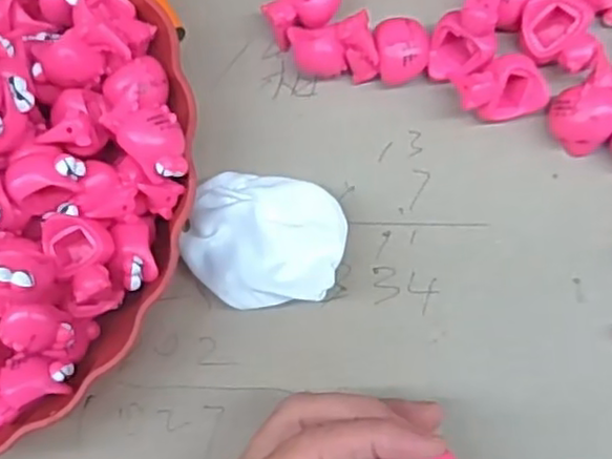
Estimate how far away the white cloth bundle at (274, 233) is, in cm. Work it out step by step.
Edge pixels: (180, 241), (347, 241)
Physical span ≈ 7.0 cm
Span in the image = 347 - 180 = 167 px
Focal length ≈ 710 px
Depth = focal length * physical span / span in the image = 710 * 7.0 / 167 = 29.8 cm
